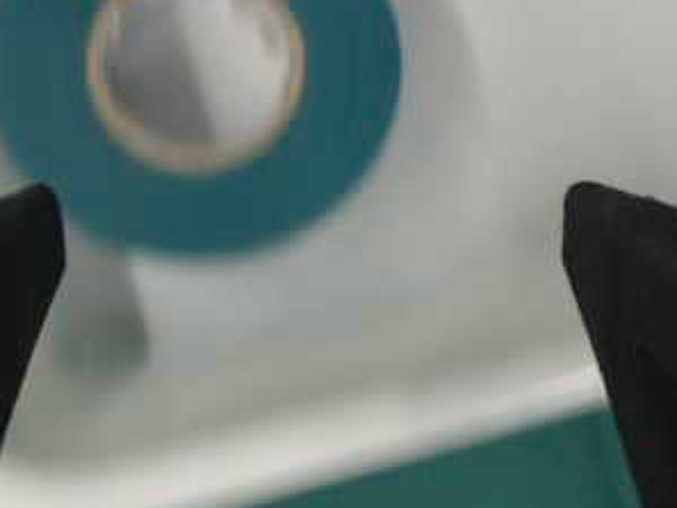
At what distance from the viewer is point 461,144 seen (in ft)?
0.907

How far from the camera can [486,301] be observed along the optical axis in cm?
27.4

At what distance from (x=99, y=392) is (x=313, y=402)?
41 mm

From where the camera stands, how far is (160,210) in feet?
0.827

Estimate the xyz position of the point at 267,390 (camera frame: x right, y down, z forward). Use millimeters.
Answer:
(-12, 24, 261)

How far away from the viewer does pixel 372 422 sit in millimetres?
231

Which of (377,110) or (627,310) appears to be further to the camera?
(377,110)

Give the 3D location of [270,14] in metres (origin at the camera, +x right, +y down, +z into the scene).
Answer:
(-0.012, -0.042, 0.258)

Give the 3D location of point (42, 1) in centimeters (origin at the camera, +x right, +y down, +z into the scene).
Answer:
(-5.1, -4.4, 25.3)

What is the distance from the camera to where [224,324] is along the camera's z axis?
270mm

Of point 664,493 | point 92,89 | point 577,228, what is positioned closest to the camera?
point 664,493

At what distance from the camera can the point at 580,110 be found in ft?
0.915

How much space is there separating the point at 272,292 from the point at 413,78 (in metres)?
0.048

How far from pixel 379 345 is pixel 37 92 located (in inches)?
2.99

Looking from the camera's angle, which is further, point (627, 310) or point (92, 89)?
point (92, 89)

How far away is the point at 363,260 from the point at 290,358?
2.2 cm

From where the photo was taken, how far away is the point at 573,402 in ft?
0.768

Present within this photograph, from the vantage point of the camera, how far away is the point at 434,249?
275 mm

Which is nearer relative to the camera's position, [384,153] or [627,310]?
[627,310]

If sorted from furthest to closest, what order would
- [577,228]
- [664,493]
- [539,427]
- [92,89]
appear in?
[539,427] > [92,89] > [577,228] > [664,493]

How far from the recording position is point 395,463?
0.272 m

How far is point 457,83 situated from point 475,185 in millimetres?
20
